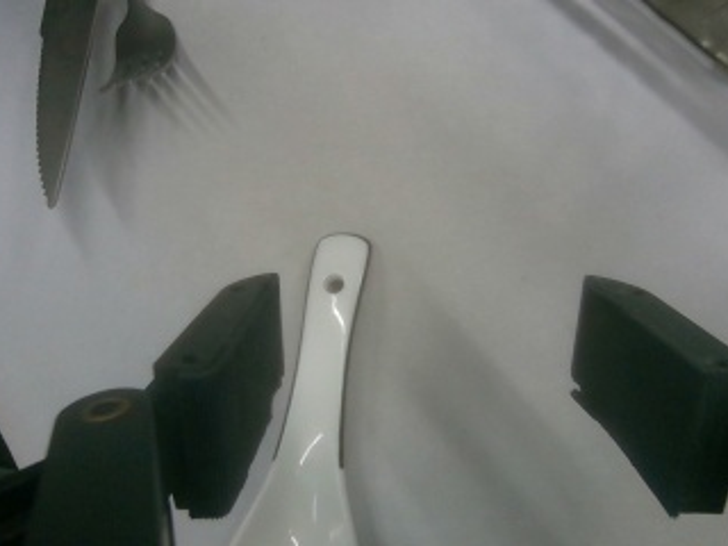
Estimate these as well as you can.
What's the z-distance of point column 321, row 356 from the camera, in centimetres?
Maybe 13.8 cm.
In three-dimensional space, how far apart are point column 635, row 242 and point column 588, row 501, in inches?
Roughly 3.1 in.
